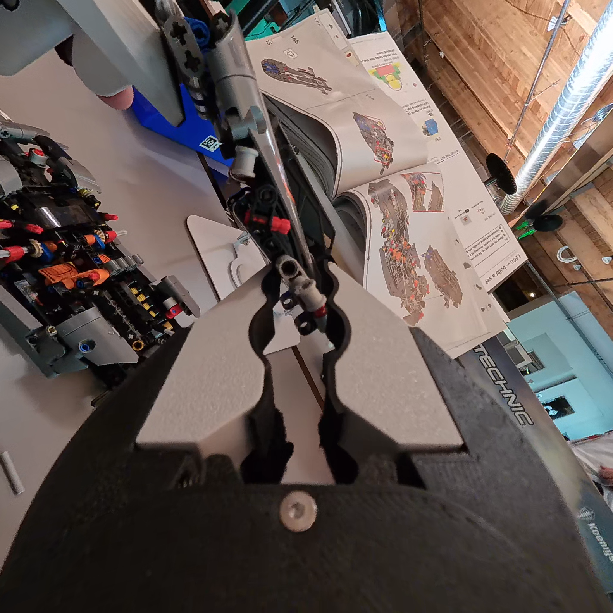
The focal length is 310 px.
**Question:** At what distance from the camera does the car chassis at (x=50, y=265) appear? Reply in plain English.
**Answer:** The camera is separated from the car chassis at (x=50, y=265) by 22.7 cm.

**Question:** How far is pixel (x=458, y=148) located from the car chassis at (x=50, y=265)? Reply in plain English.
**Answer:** The segment joining pixel (x=458, y=148) and the car chassis at (x=50, y=265) has a length of 55.5 cm.

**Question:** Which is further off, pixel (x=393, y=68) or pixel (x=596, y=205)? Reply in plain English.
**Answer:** Between pixel (x=393, y=68) and pixel (x=596, y=205), the object deeper in the scene is pixel (x=596, y=205).

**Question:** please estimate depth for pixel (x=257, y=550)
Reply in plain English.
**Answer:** Pixel (x=257, y=550) is at a depth of 4.6 cm.

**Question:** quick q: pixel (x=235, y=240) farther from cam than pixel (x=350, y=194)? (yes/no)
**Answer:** yes

